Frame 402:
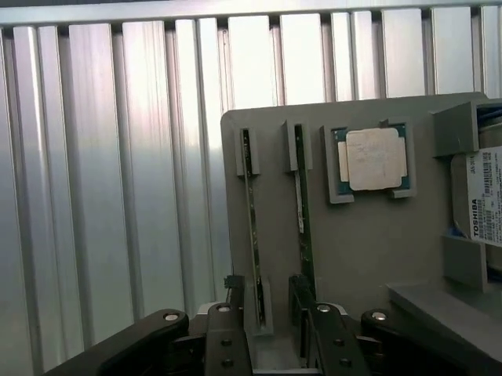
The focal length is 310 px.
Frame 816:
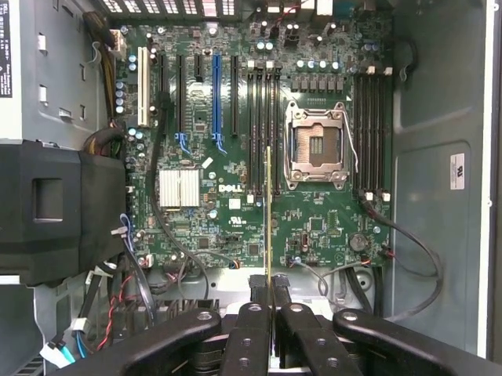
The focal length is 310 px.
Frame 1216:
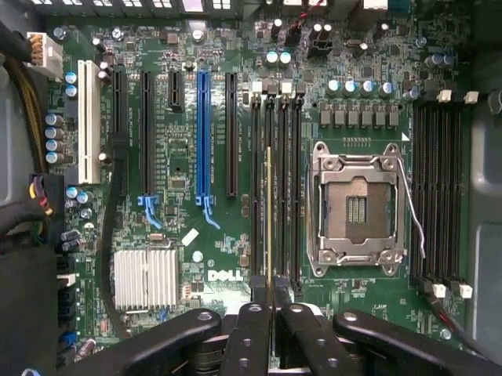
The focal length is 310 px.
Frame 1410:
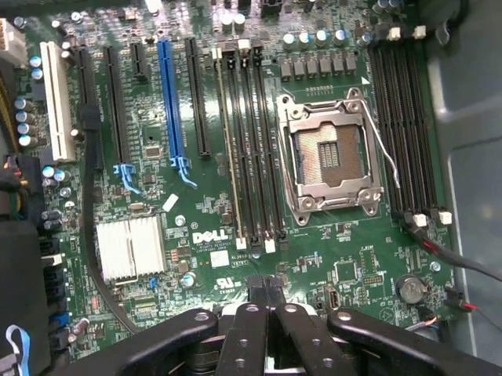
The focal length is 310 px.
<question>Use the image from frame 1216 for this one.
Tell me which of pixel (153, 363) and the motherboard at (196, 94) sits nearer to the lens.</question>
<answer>pixel (153, 363)</answer>
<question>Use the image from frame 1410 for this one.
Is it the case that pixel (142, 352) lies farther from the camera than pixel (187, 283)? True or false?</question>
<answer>false</answer>
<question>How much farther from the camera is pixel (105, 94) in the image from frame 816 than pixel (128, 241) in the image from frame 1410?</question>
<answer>116 millimeters</answer>
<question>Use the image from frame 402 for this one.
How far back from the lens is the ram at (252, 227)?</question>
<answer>217 millimeters</answer>
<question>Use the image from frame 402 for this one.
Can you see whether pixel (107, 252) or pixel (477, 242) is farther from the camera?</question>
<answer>pixel (107, 252)</answer>
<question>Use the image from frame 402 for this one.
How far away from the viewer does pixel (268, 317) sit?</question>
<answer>210 millimeters</answer>
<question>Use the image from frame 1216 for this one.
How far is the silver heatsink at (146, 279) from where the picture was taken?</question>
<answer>227 millimeters</answer>
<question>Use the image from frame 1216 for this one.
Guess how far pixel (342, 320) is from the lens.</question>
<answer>99 millimeters</answer>
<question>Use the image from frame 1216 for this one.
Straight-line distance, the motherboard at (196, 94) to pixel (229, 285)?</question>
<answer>147 millimeters</answer>
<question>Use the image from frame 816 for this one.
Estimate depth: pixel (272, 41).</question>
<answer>357 millimeters</answer>
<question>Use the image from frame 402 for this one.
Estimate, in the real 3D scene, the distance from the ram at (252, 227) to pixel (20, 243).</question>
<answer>176 millimeters</answer>
